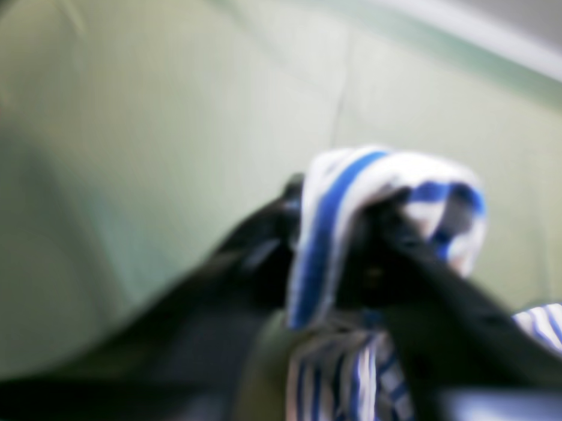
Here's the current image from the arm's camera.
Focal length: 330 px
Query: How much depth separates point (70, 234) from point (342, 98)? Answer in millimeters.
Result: about 86 mm
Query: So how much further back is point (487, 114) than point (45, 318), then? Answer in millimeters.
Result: about 137 mm
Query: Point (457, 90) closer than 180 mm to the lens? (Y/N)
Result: N
